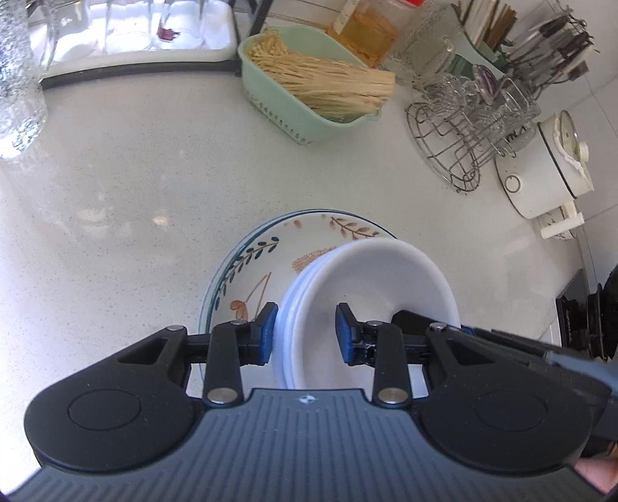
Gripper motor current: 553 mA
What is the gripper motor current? 553 mA
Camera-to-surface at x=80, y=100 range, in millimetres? 192 millimeters.
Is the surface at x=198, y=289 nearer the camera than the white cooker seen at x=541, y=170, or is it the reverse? The surface at x=198, y=289.
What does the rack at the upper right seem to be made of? It seems to be made of metal wire.
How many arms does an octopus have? Eight arms
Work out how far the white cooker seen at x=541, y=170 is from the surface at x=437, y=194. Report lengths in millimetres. 264 millimeters.
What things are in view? There is a white bowl, a patterned plate, a pale green basket, a red-capped jar, some glassware, utensils and a white pot.
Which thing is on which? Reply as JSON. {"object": "white bowl", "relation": "on", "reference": "patterned plate"}
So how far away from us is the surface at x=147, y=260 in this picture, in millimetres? 187 millimeters.
